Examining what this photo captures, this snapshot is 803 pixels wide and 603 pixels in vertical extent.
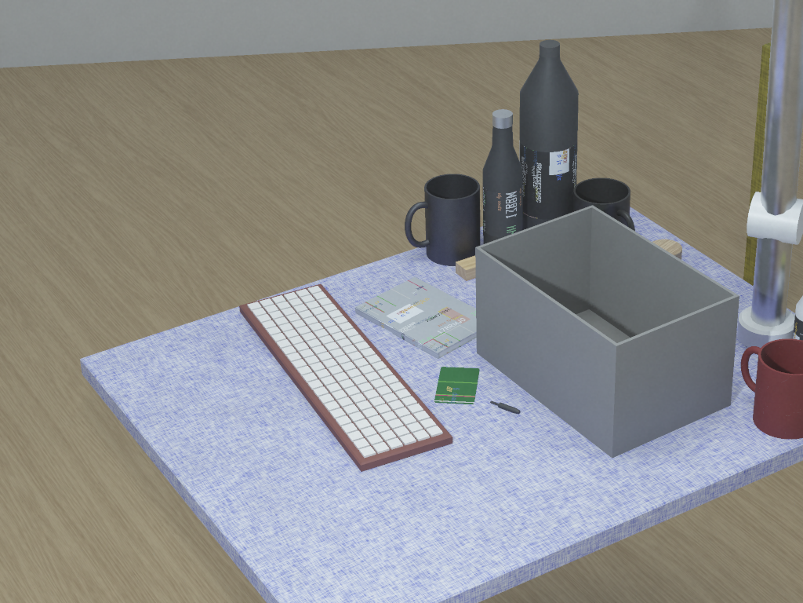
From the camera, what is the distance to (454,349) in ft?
7.961

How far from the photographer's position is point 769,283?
235.3 cm

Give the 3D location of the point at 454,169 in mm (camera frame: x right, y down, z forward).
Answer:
(147, -364, 4796)

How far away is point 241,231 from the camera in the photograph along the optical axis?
4539 mm

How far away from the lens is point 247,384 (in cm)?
237.2

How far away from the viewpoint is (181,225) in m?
4.576

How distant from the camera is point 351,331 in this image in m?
2.445

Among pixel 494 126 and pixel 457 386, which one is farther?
pixel 494 126

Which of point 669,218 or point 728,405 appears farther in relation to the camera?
point 669,218

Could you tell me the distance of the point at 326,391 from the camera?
2.321m

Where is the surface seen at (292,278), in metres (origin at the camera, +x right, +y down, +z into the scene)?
(-0.273, -0.058, 4.324)

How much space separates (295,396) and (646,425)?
1.562 feet

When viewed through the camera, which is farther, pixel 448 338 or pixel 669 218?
pixel 669 218

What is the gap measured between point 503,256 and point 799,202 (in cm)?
40.1

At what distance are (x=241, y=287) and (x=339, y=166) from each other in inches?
26.88

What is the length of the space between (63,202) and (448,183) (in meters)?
2.297

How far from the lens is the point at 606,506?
2120 millimetres
